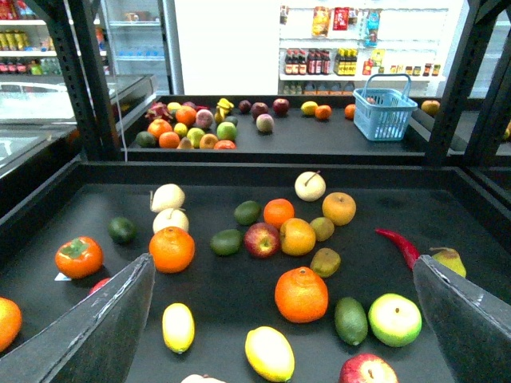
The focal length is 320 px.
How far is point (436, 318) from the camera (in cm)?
9.0
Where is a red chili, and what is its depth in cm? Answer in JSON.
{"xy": [399, 243], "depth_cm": 73.4}
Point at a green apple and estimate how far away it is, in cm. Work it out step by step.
Pixel: (395, 320)
Edge pixels: (381, 341), (408, 299)
Span in pixels = sqrt((408 - 381)^2 + (341 - 299)^2) = 50 px
Physical span ≈ 8.7 cm
Depth = focal length * physical span / span in pixels = 320 * 8.7 / 50 = 55.7 cm
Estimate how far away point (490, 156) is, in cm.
95.5
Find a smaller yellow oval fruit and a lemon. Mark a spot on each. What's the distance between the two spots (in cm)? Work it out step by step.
Smaller yellow oval fruit: pixel (177, 327), depth ≈ 53.0 cm
Lemon: pixel (271, 353), depth ≈ 48.9 cm
Offset across the image ≈ 15.6 cm
Depth offset = 53.0 - 48.9 = 4.1 cm
Straight-line distance = sqrt(offset across the image^2 + depth offset^2) = sqrt(15.6^2 + 4.1^2) = 16.1 cm
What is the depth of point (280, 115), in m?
1.572
